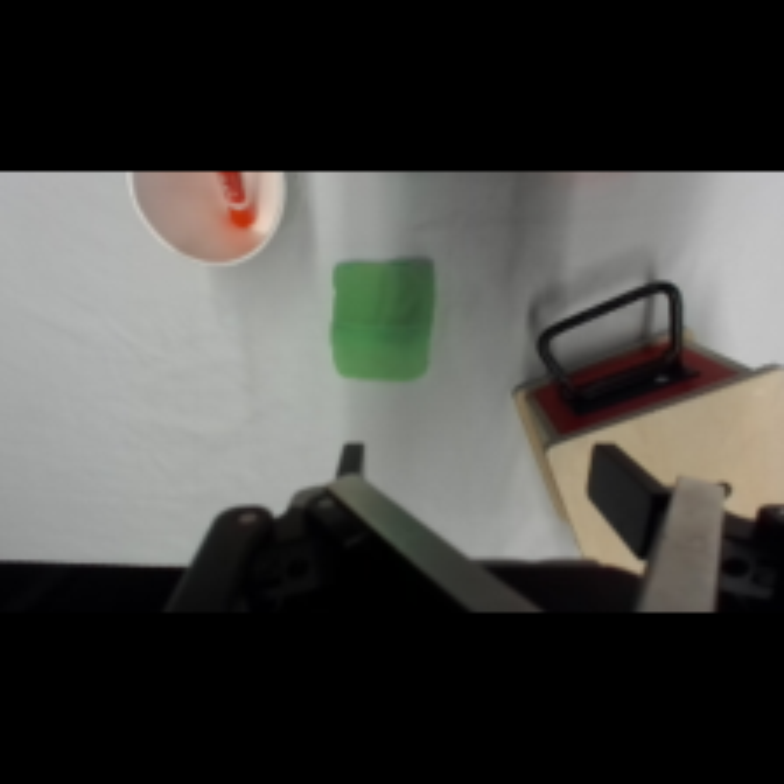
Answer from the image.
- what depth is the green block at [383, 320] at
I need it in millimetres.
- 322 millimetres.
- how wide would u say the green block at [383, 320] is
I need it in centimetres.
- 8 centimetres.
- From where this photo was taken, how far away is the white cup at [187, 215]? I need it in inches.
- 11 inches.
